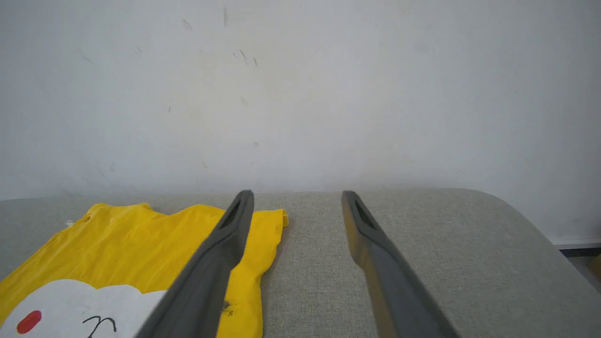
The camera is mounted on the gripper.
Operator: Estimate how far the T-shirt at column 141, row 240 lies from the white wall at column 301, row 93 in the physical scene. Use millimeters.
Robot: 333 mm
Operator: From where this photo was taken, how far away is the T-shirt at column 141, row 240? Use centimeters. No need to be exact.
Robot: 31 cm
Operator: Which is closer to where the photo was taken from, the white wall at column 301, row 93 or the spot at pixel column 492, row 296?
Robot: The spot at pixel column 492, row 296
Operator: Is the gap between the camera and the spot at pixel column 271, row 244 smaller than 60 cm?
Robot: Yes
